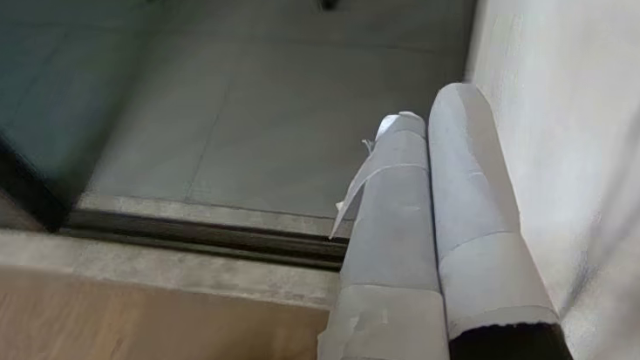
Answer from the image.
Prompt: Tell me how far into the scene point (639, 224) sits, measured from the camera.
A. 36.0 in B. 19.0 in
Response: B

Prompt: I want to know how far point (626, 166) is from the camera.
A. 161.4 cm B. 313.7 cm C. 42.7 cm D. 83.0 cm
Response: C

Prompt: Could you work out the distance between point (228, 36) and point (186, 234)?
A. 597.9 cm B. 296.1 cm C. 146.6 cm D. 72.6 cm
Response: D

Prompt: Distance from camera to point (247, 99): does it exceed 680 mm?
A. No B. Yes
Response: B

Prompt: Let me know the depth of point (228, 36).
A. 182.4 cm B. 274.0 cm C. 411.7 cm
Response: A

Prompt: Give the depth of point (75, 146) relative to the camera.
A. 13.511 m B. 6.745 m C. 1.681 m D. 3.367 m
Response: C

